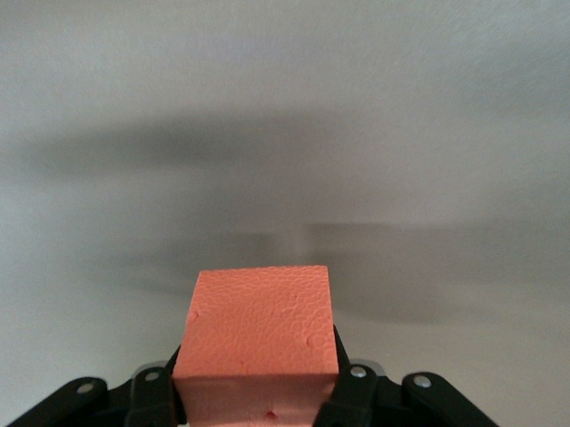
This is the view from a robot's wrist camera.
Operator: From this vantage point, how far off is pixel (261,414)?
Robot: About 11.9 cm
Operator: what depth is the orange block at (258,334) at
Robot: About 12.5 cm
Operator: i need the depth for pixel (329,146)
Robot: About 20.2 cm
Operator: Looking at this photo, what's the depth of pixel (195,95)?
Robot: About 20.8 cm
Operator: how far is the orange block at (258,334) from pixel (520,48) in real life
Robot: About 18.2 cm
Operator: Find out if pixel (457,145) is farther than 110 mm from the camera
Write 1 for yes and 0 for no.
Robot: 1
